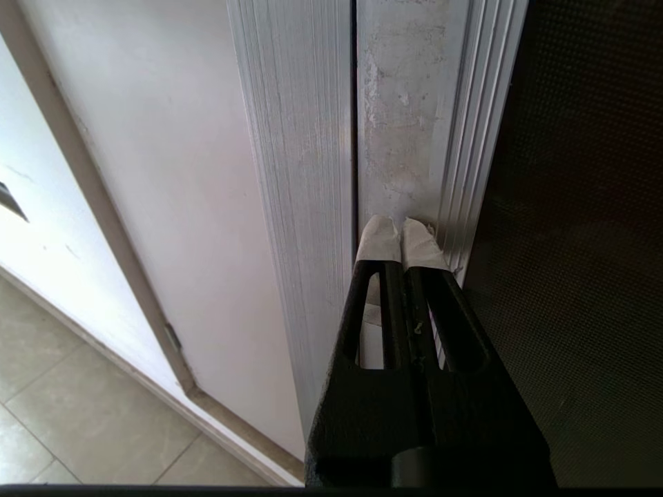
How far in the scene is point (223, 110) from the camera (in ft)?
1.564

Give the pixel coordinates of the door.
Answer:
(404, 139)

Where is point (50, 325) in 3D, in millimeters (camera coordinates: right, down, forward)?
(-1043, 287, 1727)

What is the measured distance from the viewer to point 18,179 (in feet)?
3.152

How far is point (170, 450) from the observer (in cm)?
135.1

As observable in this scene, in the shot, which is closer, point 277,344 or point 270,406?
point 277,344

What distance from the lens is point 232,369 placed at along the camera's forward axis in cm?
98.3

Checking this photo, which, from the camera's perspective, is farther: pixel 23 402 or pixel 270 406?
pixel 23 402

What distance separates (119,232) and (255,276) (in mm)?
377

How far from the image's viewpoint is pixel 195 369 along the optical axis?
1175mm

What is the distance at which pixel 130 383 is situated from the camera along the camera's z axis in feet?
5.002

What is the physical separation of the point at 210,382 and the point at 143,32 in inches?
35.02

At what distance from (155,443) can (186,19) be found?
1294 mm

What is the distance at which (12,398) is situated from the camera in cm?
151.7

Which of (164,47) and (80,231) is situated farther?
(80,231)

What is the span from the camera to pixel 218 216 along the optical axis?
0.615m

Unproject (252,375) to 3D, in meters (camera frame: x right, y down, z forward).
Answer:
(-0.160, 0.257, 0.921)

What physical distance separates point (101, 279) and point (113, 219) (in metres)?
0.269
